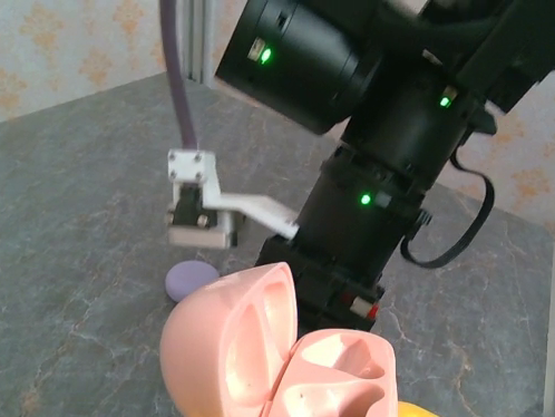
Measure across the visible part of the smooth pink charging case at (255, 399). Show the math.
Real size ≈ 3.6 cm
Edges: (173, 399), (397, 399)
Size in pixels = 397 − 173 = 224 px
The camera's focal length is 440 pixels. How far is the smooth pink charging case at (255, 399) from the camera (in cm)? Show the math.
Depth = focal length × real size / size in pixels = 440 × 3.6 / 224 = 7.1 cm
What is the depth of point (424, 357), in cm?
41.2
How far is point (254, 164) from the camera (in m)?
0.603
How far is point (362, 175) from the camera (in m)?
0.216
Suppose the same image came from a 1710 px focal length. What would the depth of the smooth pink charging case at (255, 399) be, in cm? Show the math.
Depth = focal length × real size / size in pixels = 1710 × 3.6 / 224 = 27.5 cm
